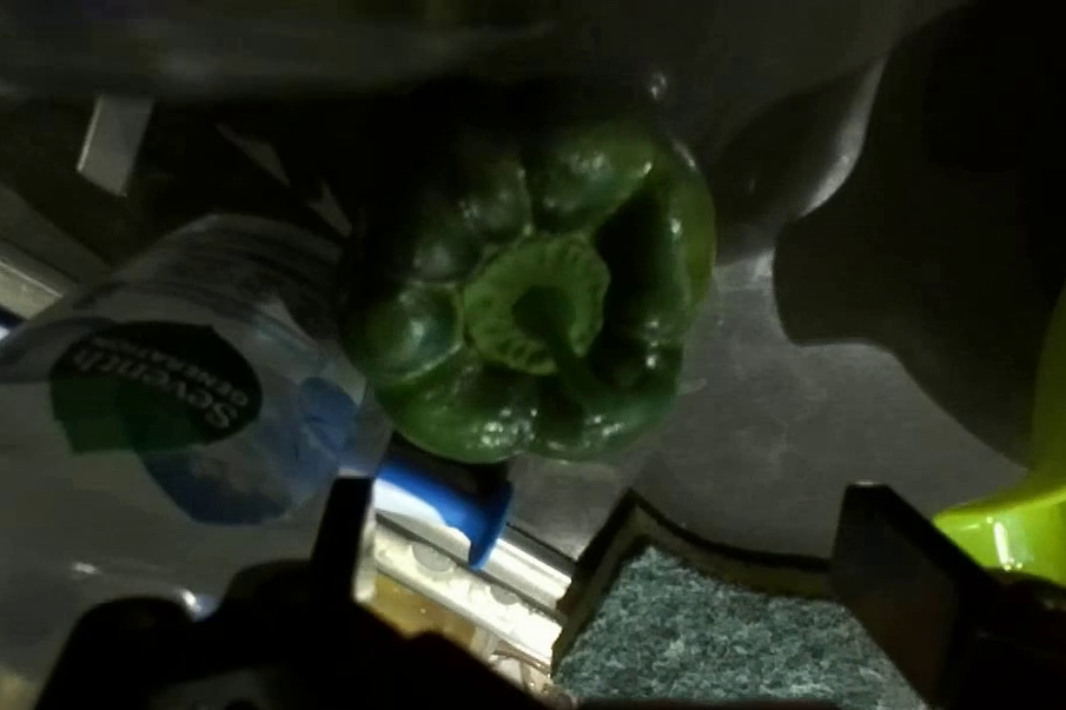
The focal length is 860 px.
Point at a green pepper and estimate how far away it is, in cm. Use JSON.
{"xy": [530, 269], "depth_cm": 17.0}
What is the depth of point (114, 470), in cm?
14.8
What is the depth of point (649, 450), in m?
0.28
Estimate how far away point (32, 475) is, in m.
0.14
